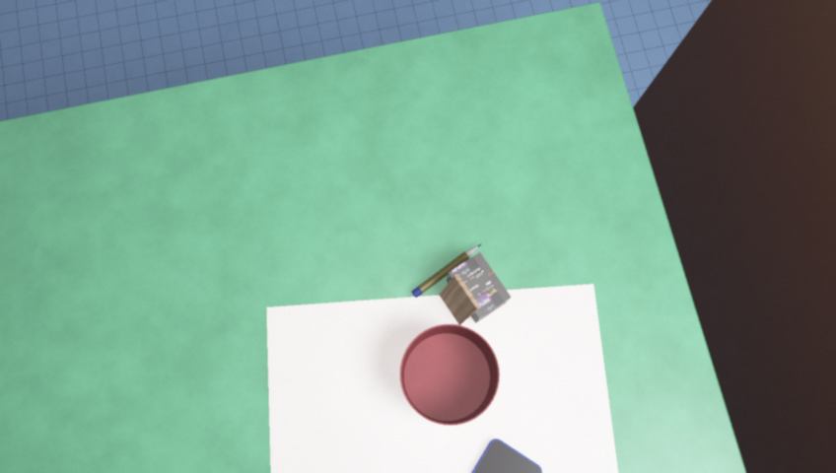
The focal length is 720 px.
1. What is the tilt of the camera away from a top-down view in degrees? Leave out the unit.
13
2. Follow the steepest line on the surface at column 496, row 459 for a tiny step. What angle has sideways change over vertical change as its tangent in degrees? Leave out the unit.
90
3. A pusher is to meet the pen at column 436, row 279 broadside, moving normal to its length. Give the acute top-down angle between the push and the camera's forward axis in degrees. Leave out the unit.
37
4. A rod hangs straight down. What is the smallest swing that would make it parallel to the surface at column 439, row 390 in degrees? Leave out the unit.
90
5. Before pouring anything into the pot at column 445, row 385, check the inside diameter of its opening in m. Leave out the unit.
0.105
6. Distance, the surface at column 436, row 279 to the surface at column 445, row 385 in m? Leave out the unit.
0.127
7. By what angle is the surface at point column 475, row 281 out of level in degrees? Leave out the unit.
0
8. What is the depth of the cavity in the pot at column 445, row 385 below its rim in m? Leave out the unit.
0.072
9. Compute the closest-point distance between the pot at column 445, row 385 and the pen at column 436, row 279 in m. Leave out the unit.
0.047
